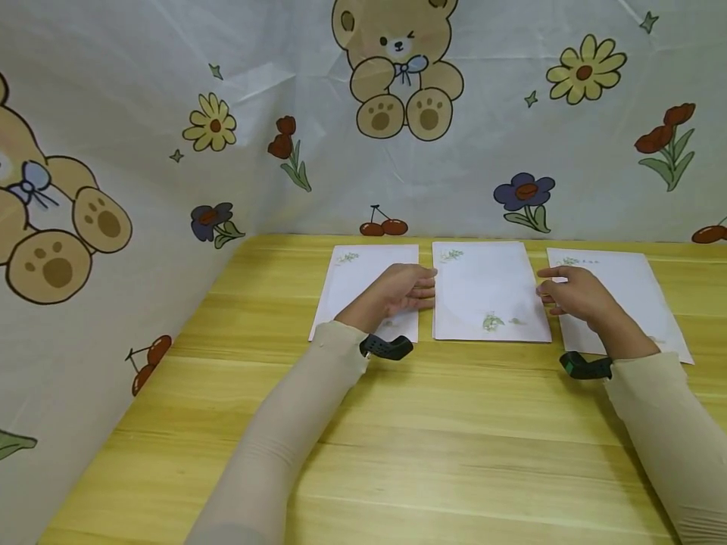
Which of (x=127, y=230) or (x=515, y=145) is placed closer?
(x=127, y=230)

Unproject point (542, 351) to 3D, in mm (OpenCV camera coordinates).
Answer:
(257, 126, 488)

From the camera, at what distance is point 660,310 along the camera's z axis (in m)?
0.50

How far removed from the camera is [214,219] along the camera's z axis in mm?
656

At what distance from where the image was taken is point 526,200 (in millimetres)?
593

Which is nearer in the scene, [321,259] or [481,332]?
[481,332]

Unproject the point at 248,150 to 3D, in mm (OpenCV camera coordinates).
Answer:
(-177, -210, 572)

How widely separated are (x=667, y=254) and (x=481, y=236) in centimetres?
33.1

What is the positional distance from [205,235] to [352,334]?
0.37 m

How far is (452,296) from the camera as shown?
1.907 ft

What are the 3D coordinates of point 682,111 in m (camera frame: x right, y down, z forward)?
(0.442, -0.249, 0.451)

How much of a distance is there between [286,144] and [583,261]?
22.79 inches

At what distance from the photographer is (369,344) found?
1.487 feet

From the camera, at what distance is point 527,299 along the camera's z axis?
54.8 centimetres

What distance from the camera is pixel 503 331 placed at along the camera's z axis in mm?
517

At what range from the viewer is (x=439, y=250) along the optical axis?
678 millimetres

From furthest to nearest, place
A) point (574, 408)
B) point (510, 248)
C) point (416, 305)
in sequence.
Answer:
point (510, 248) → point (416, 305) → point (574, 408)

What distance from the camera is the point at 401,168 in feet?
1.99

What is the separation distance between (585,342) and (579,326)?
0.03 m

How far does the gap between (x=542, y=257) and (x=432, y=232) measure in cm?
21.3

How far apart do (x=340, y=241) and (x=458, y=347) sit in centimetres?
35.2

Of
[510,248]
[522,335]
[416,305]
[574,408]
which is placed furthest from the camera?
[510,248]

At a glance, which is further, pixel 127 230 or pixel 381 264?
pixel 381 264
